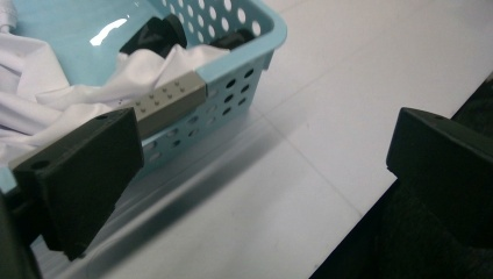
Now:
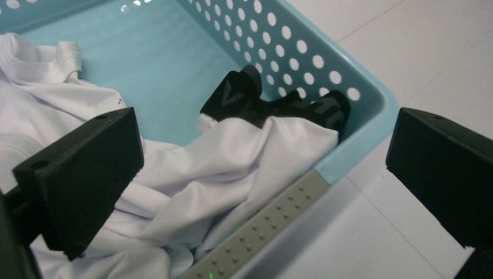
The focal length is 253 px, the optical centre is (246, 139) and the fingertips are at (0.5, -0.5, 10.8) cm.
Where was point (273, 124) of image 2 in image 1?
[176, 51]
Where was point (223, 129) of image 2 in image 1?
[132, 59]
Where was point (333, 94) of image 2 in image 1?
[239, 31]
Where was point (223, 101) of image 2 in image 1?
[139, 41]
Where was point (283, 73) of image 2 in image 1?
[207, 26]
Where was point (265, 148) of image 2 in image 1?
[166, 69]
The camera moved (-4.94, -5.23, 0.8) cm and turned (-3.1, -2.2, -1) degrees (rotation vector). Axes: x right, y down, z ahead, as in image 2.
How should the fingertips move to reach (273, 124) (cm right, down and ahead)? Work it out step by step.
Match in image 1: (176, 51)
Lens distortion: small
Corrected for the turn = (176, 51) rotated by (3.1, 2.2, 1) degrees = (187, 35)
Parallax in y = 35 − 124 = -89 px
Pixels from centre = 35 − 139 = -104 px
Depth = (focal length × move down − pixels from centre × move ahead) ÷ parallax = (253 × (-5.23) − (-104) × 0.8) ÷ (-89) = (-1323.19 − (-83.2)) ÷ (-89) = -1239.99 ÷ (-89) = 13.9 cm
Right of the camera = (x − centre x) × depth ÷ focal length = (273 − 246) × 13.9 ÷ 253 = 1.5 cm
Down from the camera = (y − centre y) × depth ÷ focal length = (124 − 139) × 13.9 ÷ 253 = -0.8 cm
Offset = (right, down, depth) − fingertips = (1.5, -0.8, 13.9) − (0.5, -0.5, 10.8) = (1.0, -0.3, 3.1) cm
If I closed now, would that point be between the fingertips? no
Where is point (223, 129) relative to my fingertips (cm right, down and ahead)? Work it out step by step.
Match in image 1: (132, 59)
Lens distortion: small
Corrected for the turn = (132, 59) rotated by (3.1, 2.2, 1) degrees = (143, 43)
Parallax in y = 43 − 129 = -86 px
Pixels from centre = 43 − 139 = -96 px
Depth = (focal length × move down − pixels from centre × move ahead) ÷ parallax = (253 × (-5.23) − (-96) × 0.8) ÷ (-86) = (-1323.19 − (-76.8)) ÷ (-86) = -1246.39 ÷ (-86) = 14.5 cm
Right of the camera = (x − centre x) × depth ÷ focal length = (223 − 246) × 14.5 ÷ 253 = -1.3 cm
Down from the camera = (y − centre y) × depth ÷ focal length = (129 − 139) × 14.5 ÷ 253 = -0.6 cm
Offset = (right, down, depth) − fingertips = (-1.3, -0.6, 14.5) − (0.5, -0.5, 10.8) = (-1.8, -0.1, 3.7) cm
If I closed now, would that point be between the fingertips? no
